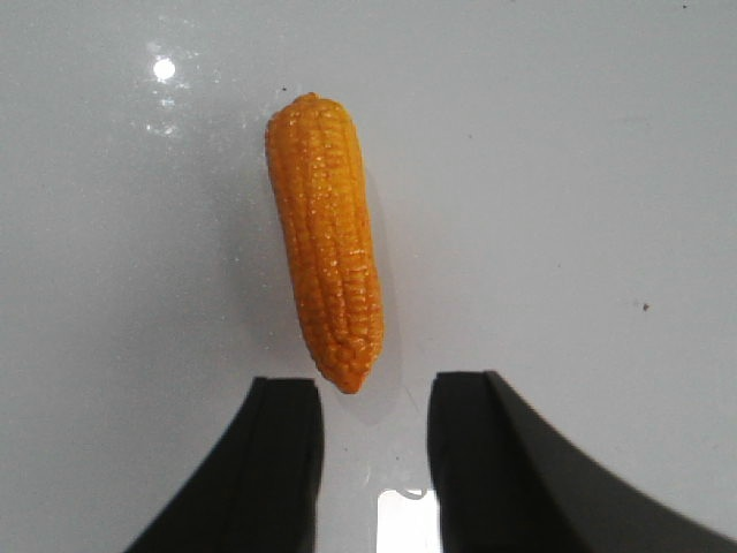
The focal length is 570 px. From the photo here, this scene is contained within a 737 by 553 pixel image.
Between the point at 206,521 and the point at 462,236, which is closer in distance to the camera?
the point at 206,521

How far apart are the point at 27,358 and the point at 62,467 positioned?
0.173 ft

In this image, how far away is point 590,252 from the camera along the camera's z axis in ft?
0.96

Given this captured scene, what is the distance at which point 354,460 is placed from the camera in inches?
10.54

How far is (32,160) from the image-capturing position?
285mm

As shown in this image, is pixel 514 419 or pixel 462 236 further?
pixel 462 236

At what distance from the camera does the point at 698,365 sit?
28.5cm

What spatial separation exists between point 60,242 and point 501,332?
221 millimetres

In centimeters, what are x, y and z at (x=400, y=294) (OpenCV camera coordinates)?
(1.8, 1.6, 28.3)

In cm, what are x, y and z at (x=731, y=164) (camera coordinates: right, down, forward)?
(19.7, -5.3, 30.7)

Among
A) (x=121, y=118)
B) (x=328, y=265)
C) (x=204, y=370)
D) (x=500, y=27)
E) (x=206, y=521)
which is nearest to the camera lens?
(x=206, y=521)

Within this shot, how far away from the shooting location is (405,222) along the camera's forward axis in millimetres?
290

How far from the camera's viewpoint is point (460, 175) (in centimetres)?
29.6

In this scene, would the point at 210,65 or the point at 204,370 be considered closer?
the point at 204,370

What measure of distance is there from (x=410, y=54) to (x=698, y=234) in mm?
178

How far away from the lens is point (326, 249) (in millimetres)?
244

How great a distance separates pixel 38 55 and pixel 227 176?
0.384ft

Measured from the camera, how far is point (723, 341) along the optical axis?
28.8cm

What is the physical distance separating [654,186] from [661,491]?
153mm

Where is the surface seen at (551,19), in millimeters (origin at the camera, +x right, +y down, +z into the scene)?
(103, -135, 316)

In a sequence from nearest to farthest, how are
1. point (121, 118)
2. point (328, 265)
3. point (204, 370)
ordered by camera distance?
point (328, 265) < point (204, 370) < point (121, 118)

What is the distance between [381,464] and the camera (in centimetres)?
26.8

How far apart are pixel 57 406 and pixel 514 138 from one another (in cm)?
26.1
